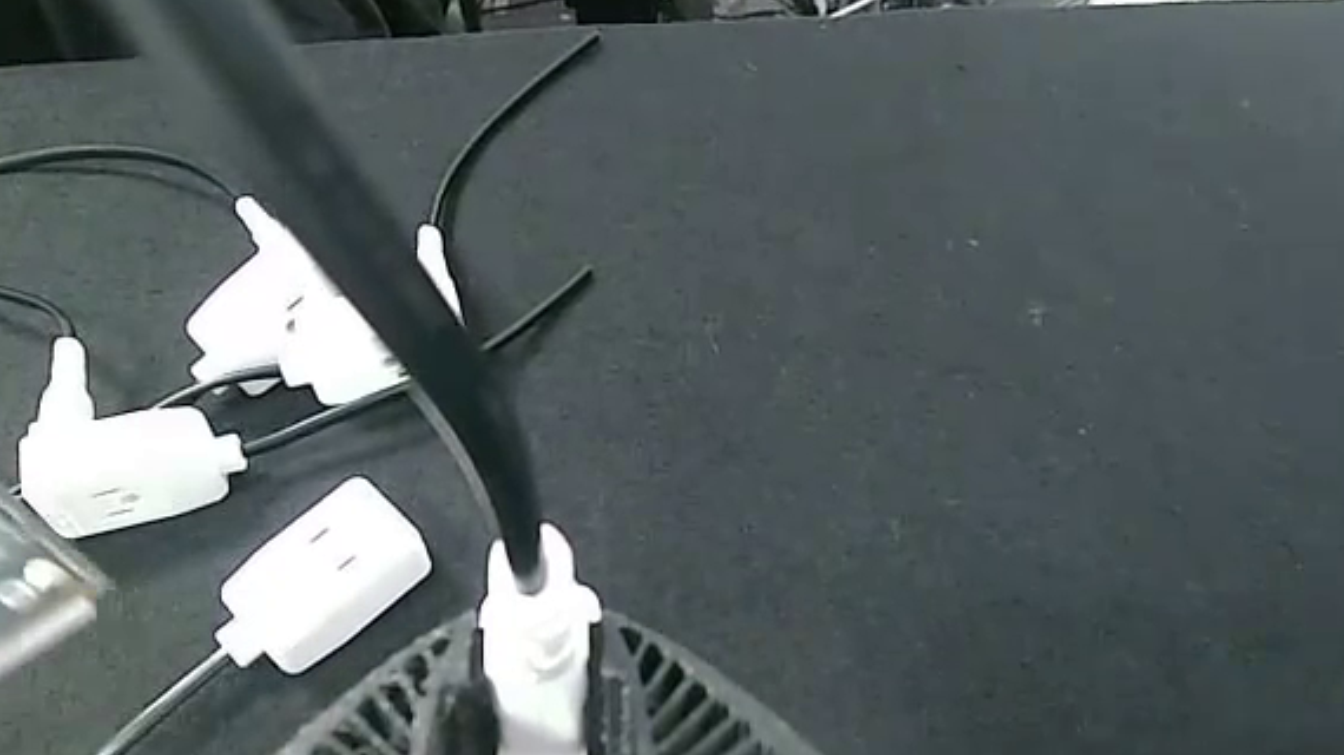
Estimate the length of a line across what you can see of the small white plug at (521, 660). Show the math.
Real span ≈ 1.2 cm
Opposite edges: (484, 660), (590, 660)
Span in pixels = 590 - 484 = 106 px
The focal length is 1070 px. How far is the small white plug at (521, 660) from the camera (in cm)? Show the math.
Distance from the camera = focal length · real span / span in pixels = 1070 · 1.2 / 106 = 12.1 cm
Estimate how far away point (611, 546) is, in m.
0.297
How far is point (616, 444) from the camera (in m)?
0.315
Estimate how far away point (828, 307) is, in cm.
33.7
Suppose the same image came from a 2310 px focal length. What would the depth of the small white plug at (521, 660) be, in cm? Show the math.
Distance from the camera = focal length · real span / span in pixels = 2310 · 1.2 / 106 = 26.2 cm
